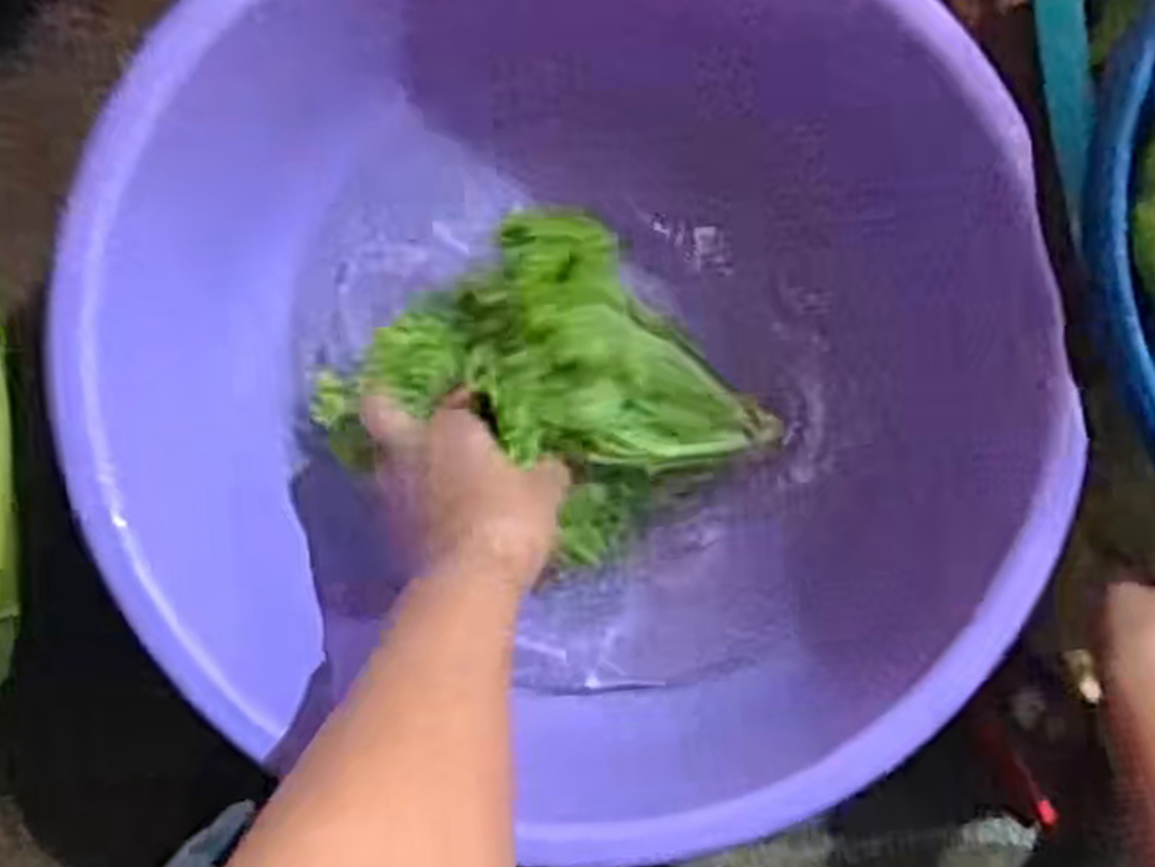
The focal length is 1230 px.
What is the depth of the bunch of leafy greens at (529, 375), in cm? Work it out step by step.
Edge pixels: (344, 460), (614, 234)
Real size ≈ 17.4 cm
Apparent size = √((614 - 344)² + (460 - 234)²) = 352 px
Distance from the camera = focal length · real size / apparent size = 1230 · 17.4 / 352 = 60.8 cm
